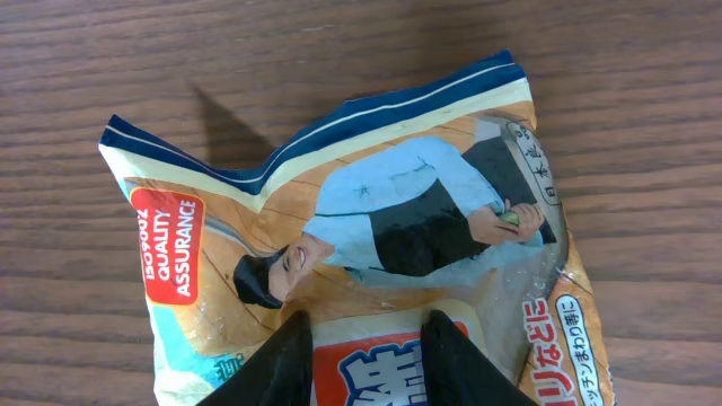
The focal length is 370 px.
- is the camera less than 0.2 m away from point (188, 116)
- Yes
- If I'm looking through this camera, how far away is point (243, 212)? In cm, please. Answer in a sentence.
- Relative to the camera, point (243, 212) sits at a depth of 9.8 cm.
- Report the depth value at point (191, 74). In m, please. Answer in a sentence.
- In camera coordinates, point (191, 74) has a depth of 0.129 m.
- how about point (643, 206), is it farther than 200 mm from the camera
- No
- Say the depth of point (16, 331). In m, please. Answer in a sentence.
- Relative to the camera, point (16, 331) sits at a depth of 0.135 m.
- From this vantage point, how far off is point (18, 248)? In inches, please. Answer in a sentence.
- From the lens, point (18, 248) is about 5.3 in away.
